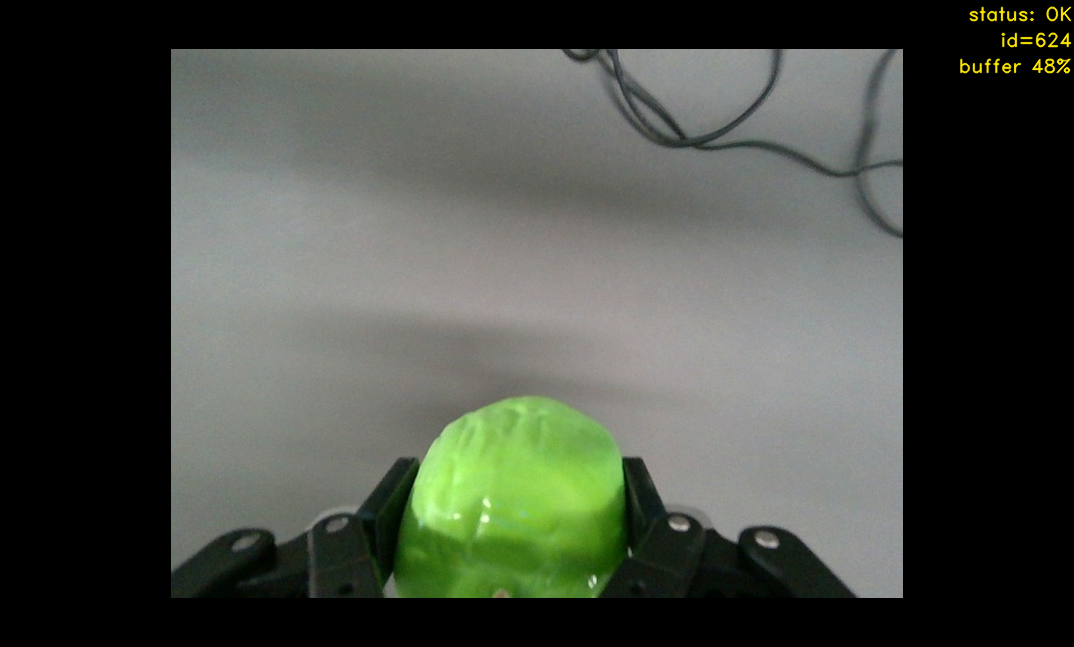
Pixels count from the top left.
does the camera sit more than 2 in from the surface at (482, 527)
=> Yes.
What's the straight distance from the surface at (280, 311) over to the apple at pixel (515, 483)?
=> 14.4 in.
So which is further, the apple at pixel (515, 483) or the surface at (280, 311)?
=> The surface at (280, 311).
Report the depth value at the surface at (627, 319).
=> 14.6 in.
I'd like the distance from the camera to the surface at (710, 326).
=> 14.4 in.
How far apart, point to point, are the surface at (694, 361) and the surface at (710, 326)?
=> 1.3 in.
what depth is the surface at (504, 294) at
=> 14.7 in.
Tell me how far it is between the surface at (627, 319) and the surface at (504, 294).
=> 4.2 in.
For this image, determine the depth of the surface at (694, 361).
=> 14.6 in.
